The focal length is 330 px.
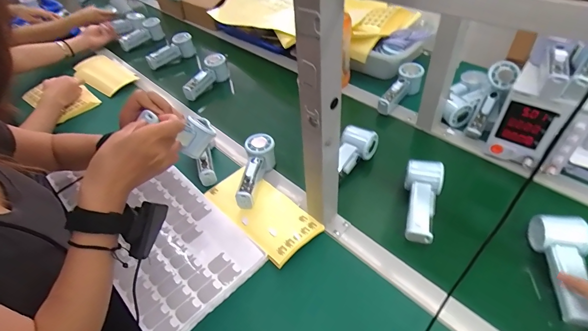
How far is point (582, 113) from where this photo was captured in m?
0.512

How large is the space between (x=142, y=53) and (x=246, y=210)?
2.997ft

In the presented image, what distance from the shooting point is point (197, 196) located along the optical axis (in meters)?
0.615

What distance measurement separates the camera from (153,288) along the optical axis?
49.6 cm

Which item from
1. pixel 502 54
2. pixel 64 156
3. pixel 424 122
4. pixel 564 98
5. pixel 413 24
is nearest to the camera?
pixel 564 98

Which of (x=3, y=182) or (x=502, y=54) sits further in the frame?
(x=502, y=54)

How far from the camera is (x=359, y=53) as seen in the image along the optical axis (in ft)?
2.742

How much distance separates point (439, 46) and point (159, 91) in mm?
825

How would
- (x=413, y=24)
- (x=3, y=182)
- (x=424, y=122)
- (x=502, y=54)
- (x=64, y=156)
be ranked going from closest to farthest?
1. (x=3, y=182)
2. (x=64, y=156)
3. (x=424, y=122)
4. (x=413, y=24)
5. (x=502, y=54)

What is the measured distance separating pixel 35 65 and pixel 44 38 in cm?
20.8

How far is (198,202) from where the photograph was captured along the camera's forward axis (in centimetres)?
60.9

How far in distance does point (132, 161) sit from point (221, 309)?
0.812ft

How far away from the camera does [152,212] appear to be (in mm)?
412

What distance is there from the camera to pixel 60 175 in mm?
662

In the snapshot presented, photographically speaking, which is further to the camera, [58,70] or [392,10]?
[58,70]

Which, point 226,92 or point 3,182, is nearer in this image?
point 3,182

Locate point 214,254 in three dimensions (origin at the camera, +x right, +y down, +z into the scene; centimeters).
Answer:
(-12.7, 14.3, 52.9)

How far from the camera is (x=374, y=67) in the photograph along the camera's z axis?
859mm

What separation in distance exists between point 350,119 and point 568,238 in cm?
53.6

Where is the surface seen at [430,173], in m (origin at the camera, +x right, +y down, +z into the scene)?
(0.239, 0.014, 0.578)

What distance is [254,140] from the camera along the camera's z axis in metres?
0.662

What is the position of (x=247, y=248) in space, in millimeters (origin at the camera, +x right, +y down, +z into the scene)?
(-74, 134, 531)

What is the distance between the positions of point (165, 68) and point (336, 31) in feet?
2.954
